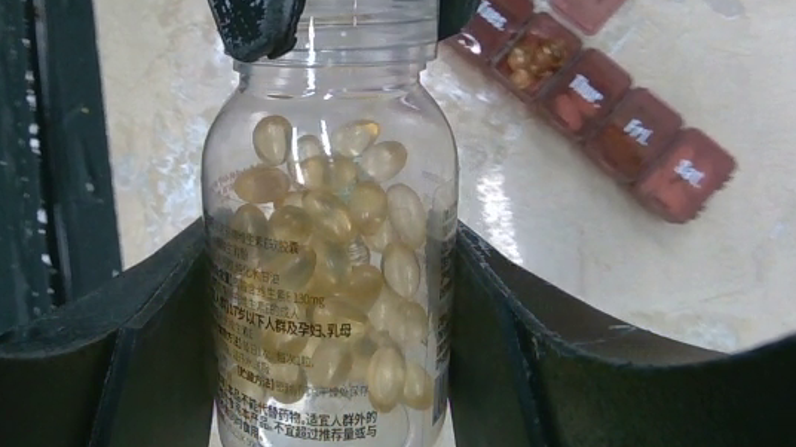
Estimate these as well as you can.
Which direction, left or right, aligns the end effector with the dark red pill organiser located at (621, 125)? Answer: Hmm, right.
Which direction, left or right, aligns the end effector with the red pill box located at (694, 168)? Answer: Hmm, right.
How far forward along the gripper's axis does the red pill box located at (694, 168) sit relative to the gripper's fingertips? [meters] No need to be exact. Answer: About 0.08 m, forward only.
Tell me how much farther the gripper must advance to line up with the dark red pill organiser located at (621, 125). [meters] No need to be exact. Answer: About 0.10 m along the axis.
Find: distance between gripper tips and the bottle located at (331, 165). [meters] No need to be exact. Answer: Around 0.05 m to the bottle.
